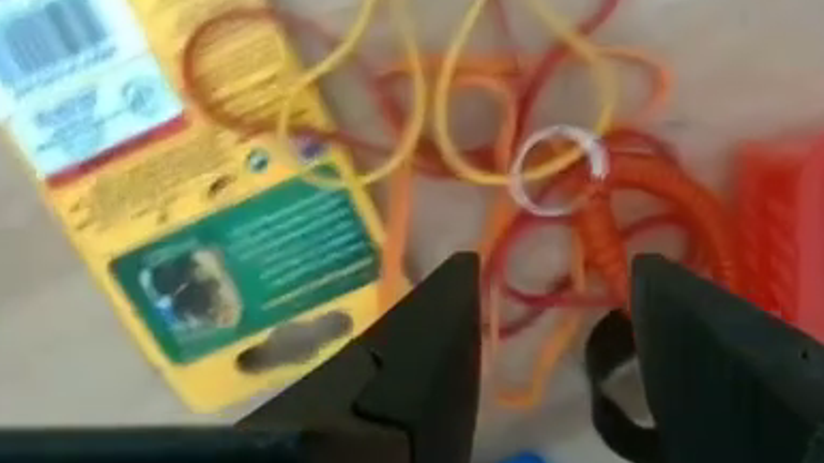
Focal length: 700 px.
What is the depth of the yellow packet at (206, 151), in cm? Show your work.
Real size ≈ 7.1 cm
Opposite edges: (64, 231), (318, 89)
Apparent size = √((318 - 64)² + (231 - 89)²) = 291 px
Depth = focal length × real size / apparent size = 700 × 7.1 / 291 = 17.1 cm
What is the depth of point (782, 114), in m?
0.19
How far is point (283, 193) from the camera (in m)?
0.17
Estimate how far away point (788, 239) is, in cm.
16.5
